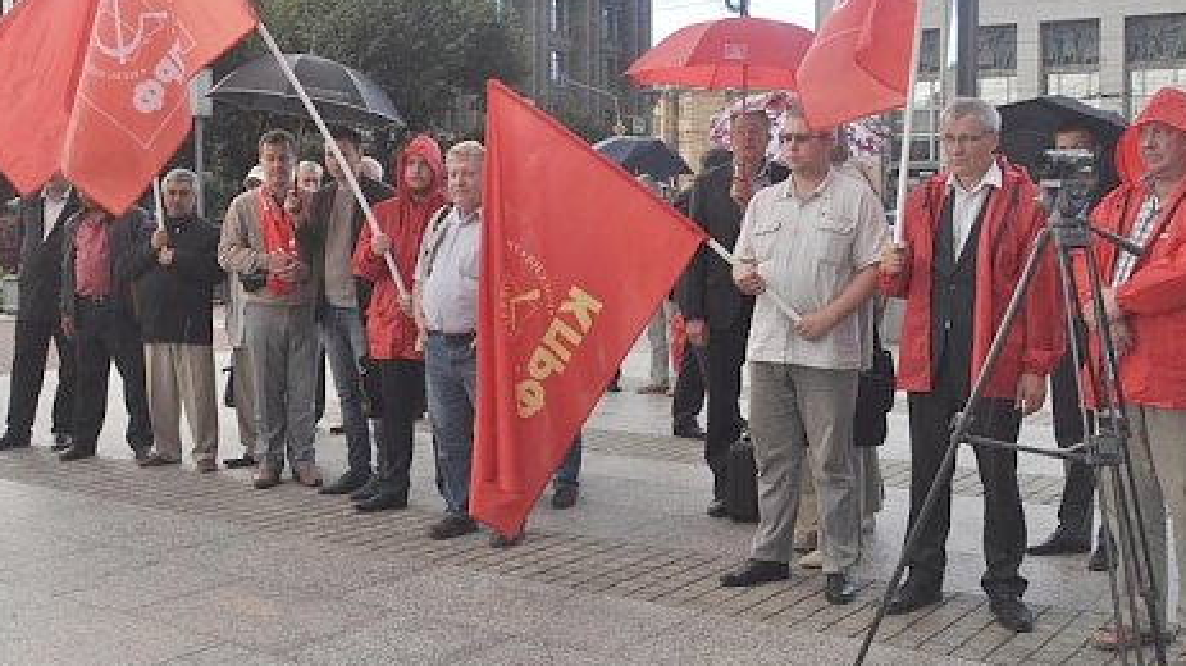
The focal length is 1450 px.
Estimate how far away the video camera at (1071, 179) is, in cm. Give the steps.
Edge pixels: (1068, 147), (1068, 214)
Actual size ≈ 19.4 cm
Size in the image = 214 − 147 = 67 px
Depth = focal length × actual size ÷ size in the image = 1450 × 19.4 ÷ 67 = 419.9 cm
